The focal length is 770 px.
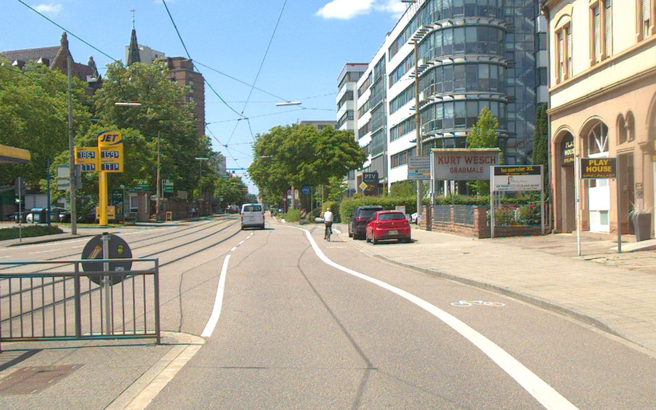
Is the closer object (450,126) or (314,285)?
(314,285)

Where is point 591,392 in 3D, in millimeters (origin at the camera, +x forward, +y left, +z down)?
(6369, -2198, 1486)

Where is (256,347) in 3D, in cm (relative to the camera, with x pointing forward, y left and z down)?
(831, 78, 147)

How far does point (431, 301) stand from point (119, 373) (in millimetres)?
6677

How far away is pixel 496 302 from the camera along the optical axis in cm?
1238

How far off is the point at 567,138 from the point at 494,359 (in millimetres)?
25163

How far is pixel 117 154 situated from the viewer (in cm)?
6746

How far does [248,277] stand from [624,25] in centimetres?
1519

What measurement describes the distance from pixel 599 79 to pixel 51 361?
75.3 ft

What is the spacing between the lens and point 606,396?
614 cm

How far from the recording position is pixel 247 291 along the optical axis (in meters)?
14.2

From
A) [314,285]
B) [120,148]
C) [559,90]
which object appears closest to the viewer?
[314,285]

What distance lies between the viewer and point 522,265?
17915mm

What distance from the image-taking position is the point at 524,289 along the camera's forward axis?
1346 centimetres

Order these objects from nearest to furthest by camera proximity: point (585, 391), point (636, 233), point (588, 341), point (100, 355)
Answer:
point (585, 391), point (100, 355), point (588, 341), point (636, 233)

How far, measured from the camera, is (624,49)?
24.1 metres

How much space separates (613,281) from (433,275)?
4705 mm

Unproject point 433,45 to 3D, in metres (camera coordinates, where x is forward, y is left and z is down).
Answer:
(69.30, -9.53, -13.73)

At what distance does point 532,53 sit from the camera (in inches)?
2814

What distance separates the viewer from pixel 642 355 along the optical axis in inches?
314

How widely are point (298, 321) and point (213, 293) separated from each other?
3989mm

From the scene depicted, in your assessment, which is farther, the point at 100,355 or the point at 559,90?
the point at 559,90
